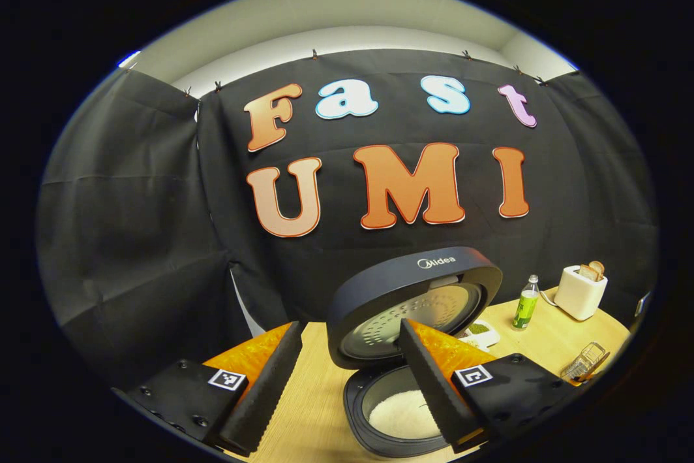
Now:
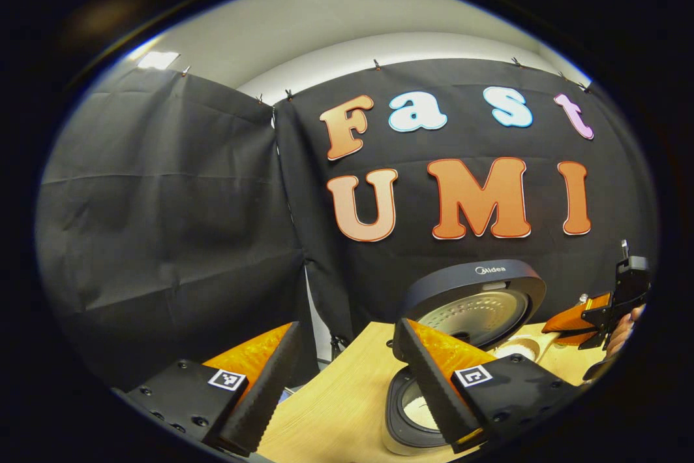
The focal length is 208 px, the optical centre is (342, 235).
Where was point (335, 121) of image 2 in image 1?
[259, 110]
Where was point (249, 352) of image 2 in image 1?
on the gripper
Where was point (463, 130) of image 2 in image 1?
[393, 117]
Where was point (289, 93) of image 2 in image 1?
[218, 85]
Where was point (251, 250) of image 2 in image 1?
[170, 256]
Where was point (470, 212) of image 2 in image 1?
[400, 199]
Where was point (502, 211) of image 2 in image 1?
[434, 197]
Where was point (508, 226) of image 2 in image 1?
[441, 212]
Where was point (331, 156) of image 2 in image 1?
[251, 147]
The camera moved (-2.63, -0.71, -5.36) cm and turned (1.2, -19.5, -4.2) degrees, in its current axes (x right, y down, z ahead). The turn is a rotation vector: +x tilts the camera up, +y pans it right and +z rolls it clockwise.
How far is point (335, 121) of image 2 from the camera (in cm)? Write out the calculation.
Match in image 1: (259, 110)
Lens distortion: too large to triangulate
Depth by eye ≈ 79.8 cm
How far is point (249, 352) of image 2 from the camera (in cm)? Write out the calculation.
Match in image 1: it moves with the camera, so can't triangulate
Depth by eye ≈ 9.1 cm
